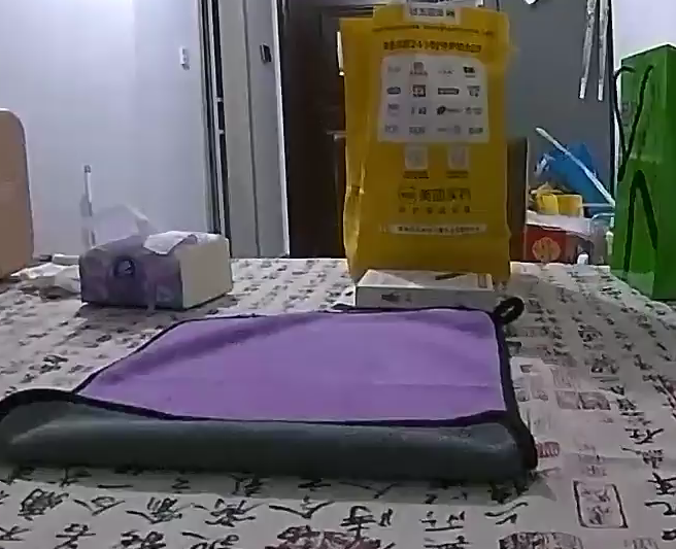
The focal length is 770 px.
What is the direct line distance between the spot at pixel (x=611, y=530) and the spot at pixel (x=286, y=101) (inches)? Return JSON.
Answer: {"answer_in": 197.7}
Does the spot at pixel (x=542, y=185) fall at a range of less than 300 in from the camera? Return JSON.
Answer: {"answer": true}
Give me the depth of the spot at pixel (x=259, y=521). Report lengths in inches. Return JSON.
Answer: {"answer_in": 12.8}
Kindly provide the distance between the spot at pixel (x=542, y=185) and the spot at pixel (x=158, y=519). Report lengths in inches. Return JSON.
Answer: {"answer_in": 114.5}
